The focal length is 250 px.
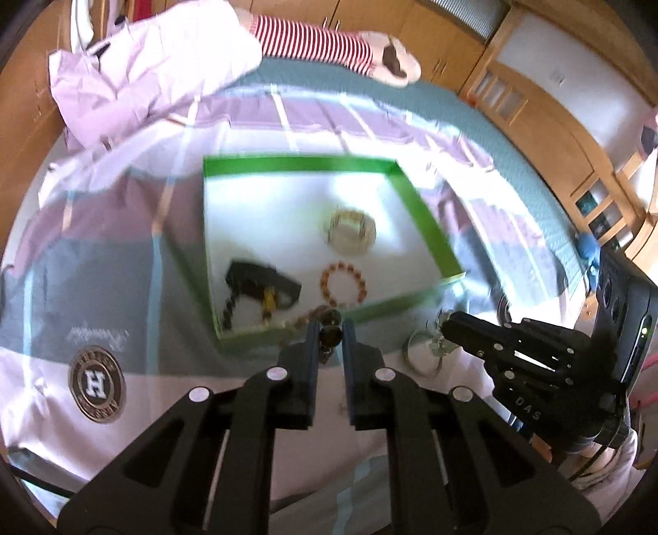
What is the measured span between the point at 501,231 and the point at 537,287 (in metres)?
0.164

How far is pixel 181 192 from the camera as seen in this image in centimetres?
29.8

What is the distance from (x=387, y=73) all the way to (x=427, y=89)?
406 mm

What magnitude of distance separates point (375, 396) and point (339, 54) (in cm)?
110.6

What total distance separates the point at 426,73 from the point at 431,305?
1533mm

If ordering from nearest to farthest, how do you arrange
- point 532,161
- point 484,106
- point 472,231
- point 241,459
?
point 241,459, point 472,231, point 532,161, point 484,106

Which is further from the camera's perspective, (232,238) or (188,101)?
(188,101)

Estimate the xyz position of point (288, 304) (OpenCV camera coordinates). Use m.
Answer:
(-0.043, 0.044, 0.265)

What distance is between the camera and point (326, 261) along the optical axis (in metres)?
0.311

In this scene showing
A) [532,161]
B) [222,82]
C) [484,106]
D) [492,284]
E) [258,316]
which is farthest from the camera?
[484,106]

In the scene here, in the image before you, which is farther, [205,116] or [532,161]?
[532,161]

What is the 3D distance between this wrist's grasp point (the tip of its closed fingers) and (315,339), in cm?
2.5

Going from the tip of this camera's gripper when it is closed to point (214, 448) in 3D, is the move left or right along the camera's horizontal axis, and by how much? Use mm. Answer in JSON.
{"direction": "left", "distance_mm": 34}

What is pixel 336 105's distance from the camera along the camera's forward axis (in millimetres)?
557

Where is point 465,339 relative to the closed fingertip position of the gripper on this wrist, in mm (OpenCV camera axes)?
(100, 21, 28)

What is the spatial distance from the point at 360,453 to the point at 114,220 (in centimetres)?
40.3

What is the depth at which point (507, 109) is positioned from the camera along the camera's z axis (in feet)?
3.472

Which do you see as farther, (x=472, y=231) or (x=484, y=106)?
(x=484, y=106)

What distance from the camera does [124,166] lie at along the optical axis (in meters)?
0.260

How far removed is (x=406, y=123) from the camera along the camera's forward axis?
610mm

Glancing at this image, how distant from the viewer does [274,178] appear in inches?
12.34

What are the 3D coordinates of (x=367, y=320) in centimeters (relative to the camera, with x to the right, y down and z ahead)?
(4.5, 6.7, 28.4)

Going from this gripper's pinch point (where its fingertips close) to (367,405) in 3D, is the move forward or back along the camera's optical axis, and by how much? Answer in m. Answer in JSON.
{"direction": "back", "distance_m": 0.060}

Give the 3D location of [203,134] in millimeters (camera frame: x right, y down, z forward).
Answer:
(-220, -225, 365)

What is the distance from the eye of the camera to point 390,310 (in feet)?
0.907

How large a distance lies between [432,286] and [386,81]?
95.2cm

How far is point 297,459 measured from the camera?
188 millimetres
